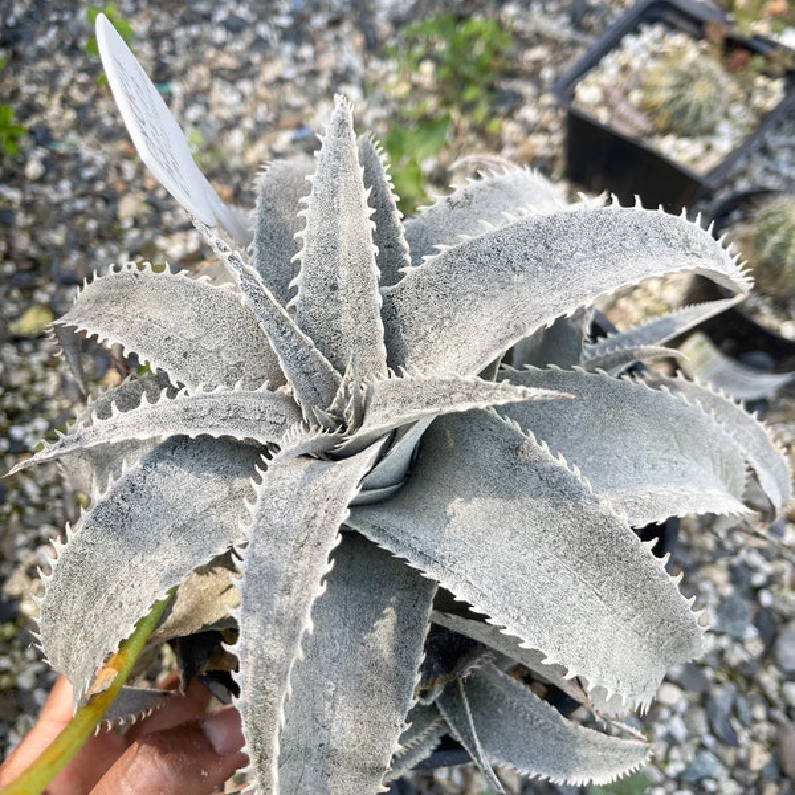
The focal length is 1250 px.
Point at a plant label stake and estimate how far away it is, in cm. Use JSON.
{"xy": [160, 135], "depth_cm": 36.6}
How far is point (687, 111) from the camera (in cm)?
62.9
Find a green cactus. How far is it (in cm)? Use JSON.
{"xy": [685, 92], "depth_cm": 63.0}
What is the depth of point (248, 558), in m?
0.341
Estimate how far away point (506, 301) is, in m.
0.359
